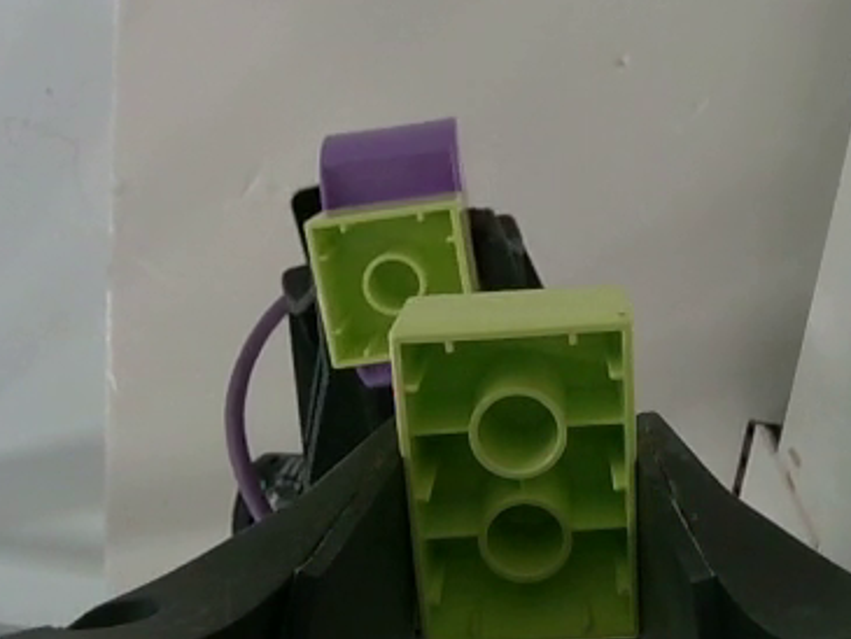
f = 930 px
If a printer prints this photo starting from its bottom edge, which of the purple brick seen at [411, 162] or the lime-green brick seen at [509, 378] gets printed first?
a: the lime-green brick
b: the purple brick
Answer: a
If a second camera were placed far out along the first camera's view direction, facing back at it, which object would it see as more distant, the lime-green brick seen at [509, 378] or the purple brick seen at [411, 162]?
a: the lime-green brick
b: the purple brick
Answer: a
